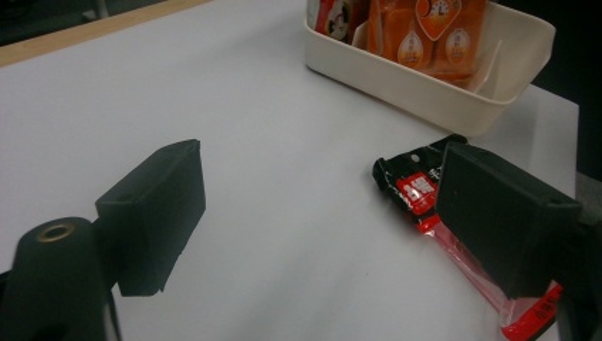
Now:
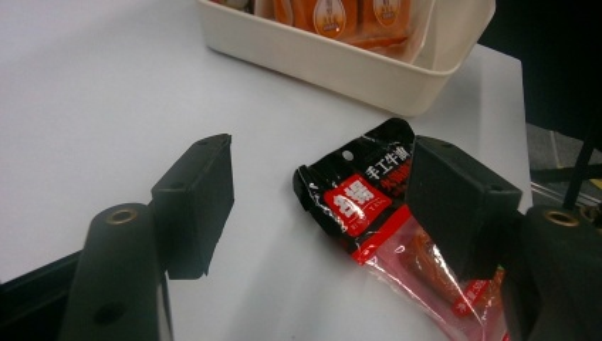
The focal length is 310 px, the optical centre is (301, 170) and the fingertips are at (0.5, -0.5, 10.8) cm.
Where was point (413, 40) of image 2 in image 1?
[477, 77]
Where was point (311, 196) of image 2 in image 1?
[387, 180]
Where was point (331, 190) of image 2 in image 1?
[401, 180]
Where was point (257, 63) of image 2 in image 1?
[346, 83]
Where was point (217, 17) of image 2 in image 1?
[320, 44]
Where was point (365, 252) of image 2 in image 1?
[425, 226]
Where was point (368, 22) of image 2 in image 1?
[440, 59]
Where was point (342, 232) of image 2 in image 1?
[409, 210]
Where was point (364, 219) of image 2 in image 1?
[425, 204]
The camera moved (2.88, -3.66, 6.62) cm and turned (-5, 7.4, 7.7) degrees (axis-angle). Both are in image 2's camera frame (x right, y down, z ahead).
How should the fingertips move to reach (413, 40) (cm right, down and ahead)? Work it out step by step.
Same point in image 1: (477, 77)
Lens distortion: small
Corrected for the turn = (477, 77) rotated by (5, -7.4, -7.7) degrees = (417, 33)
Parallax in y = 33 - 40 = -7 px, too small to triangulate
Estimated depth ~ 30.5 cm
Right of the camera ~ 11.2 cm
Down from the camera ~ -13.0 cm
From the fingertips = (right, down, depth) - fingertips = (11.2, -13.0, 30.5) - (0.5, -0.5, 10.8) = (10.7, -12.5, 19.7) cm
Between the fingers? no
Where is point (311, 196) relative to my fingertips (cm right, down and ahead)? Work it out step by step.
Same point in image 1: (387, 180)
Lens distortion: small
Corrected for the turn = (387, 180) rotated by (5, -7.4, -7.7) degrees = (344, 144)
Parallax in y = 144 - 196 = -52 px
Pixels from centre = 144 - 170 = -26 px
Depth = (focal length * move down - pixels from centre * move ahead) / parallax = (310 * (-3.66) - (-26) * 6.62) / (-52) = (-1134.6 - (-172.12)) / (-52) = -962.48 / (-52) = 18.5 cm
Right of the camera = (x - centre x) * depth / focal length = (311 - 301) * 18.5 / 310 = 0.6 cm
Down from the camera = (y - centre y) * depth / focal length = (196 - 170) * 18.5 / 310 = 1.6 cm
From the fingertips = (right, down, depth) - fingertips = (0.6, 1.6, 18.5) - (0.5, -0.5, 10.8) = (0.1, 2.1, 7.7) cm
Between the fingers? no
